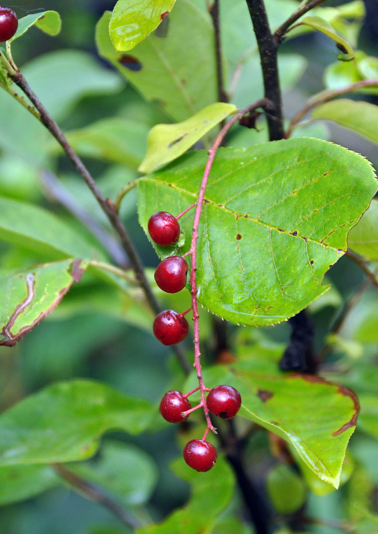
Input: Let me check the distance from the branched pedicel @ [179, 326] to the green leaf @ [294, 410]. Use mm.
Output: 43 millimeters
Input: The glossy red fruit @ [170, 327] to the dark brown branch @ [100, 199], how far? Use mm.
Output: 46 millimeters
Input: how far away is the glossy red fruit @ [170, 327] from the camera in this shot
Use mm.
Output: 173 millimeters
